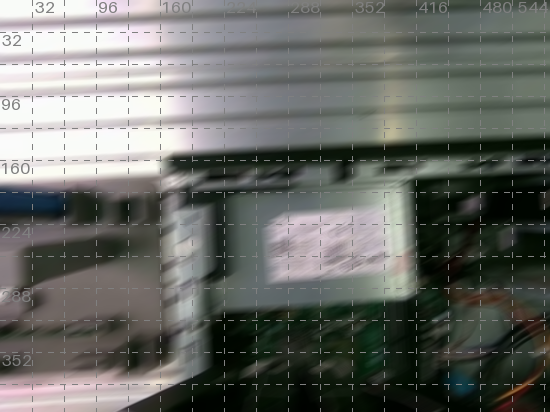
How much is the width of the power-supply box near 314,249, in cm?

roughly 7.5 cm

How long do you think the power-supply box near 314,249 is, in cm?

roughly 11.8 cm

